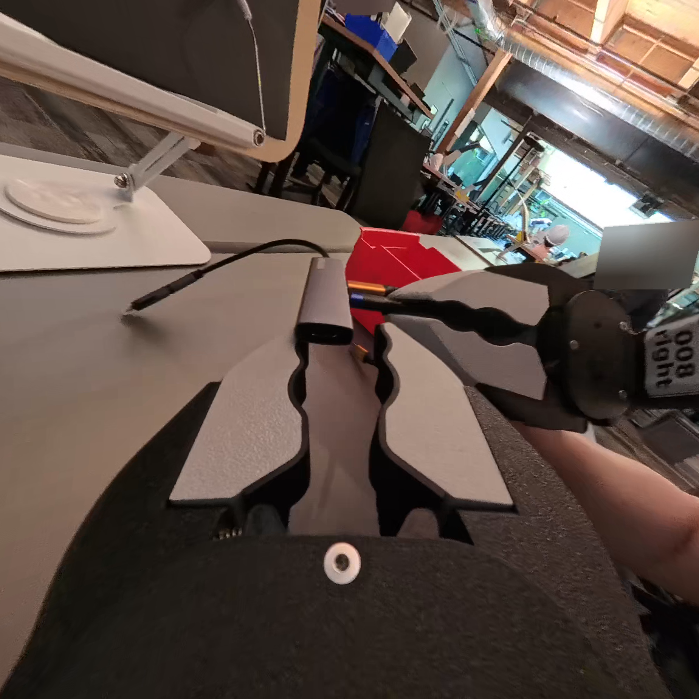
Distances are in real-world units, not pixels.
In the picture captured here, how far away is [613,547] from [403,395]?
1.160ft

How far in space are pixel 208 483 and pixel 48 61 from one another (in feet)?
0.725

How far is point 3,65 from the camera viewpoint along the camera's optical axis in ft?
0.471

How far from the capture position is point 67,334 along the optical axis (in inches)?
7.84

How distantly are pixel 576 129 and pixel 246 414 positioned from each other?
23.256ft

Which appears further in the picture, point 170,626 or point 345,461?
point 345,461

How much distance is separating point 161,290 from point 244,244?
195mm

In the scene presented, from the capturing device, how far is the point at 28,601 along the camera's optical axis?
0.119 meters

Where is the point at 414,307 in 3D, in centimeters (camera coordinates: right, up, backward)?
(3.2, 2.1, -15.4)

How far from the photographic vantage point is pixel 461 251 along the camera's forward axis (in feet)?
5.169

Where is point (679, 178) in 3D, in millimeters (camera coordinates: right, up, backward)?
(4851, 2527, -4561)

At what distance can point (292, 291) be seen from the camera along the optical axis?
0.389 metres

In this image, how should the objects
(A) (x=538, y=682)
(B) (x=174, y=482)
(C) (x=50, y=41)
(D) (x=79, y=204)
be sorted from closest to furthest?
(A) (x=538, y=682)
(B) (x=174, y=482)
(C) (x=50, y=41)
(D) (x=79, y=204)

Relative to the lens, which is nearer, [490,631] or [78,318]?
[490,631]

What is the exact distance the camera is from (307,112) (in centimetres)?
215.9

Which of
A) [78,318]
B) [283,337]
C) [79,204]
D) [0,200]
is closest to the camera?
[283,337]

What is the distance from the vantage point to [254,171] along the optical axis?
2.983m

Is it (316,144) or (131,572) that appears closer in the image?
(131,572)

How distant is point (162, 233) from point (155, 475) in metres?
0.339

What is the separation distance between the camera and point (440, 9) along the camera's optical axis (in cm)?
499.6

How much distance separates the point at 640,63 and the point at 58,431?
6.743 meters

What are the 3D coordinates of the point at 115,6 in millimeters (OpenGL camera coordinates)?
(-129, 189, -166)

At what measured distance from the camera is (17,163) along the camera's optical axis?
278mm
